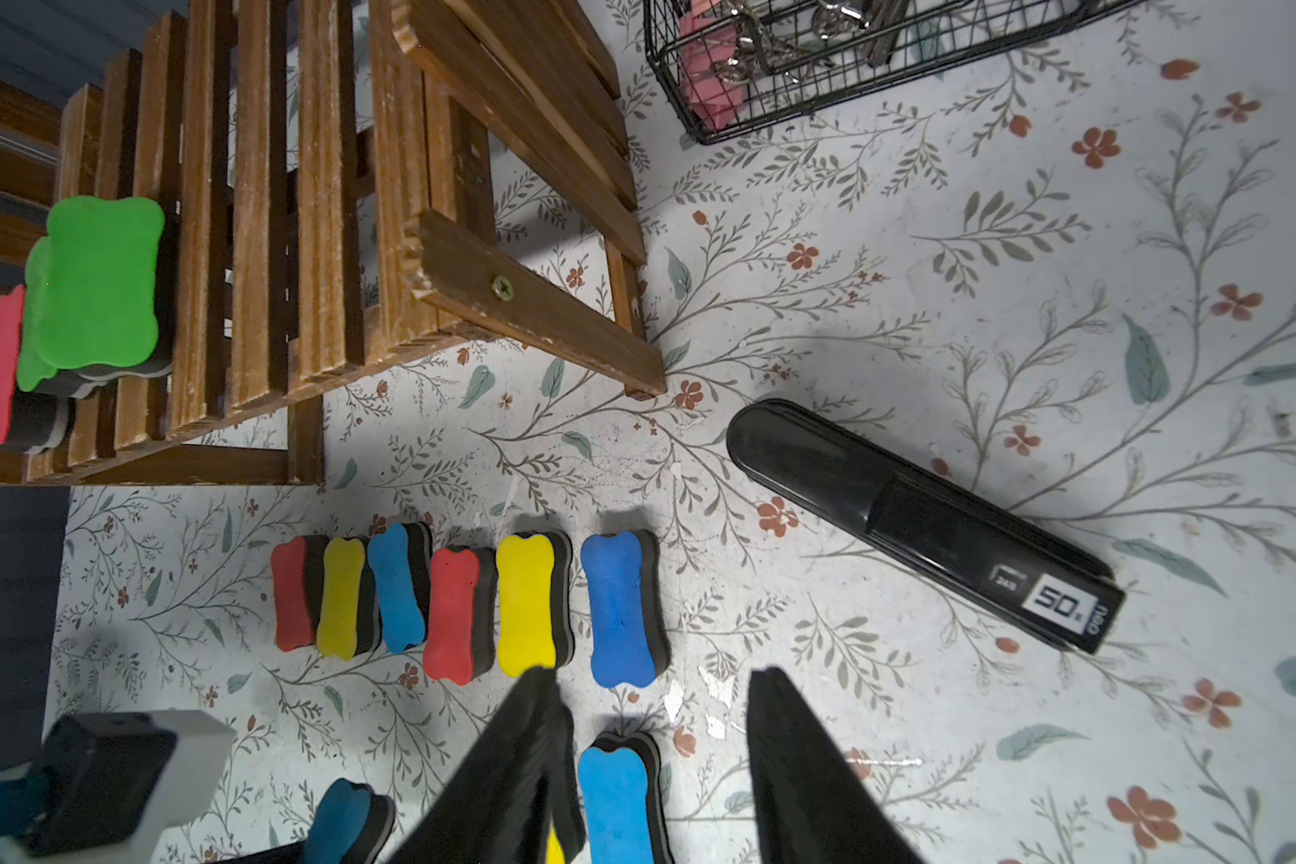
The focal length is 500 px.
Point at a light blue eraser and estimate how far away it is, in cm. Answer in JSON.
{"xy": [614, 806], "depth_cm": 24.6}
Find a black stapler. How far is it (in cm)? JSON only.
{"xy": [918, 525], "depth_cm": 18.5}
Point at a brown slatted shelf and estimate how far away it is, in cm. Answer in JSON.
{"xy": [312, 200], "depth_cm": 18.9}
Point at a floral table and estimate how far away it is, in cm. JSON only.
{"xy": [478, 468], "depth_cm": 32.9}
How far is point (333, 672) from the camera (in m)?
0.354
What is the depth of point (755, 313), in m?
0.271
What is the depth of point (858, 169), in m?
0.260
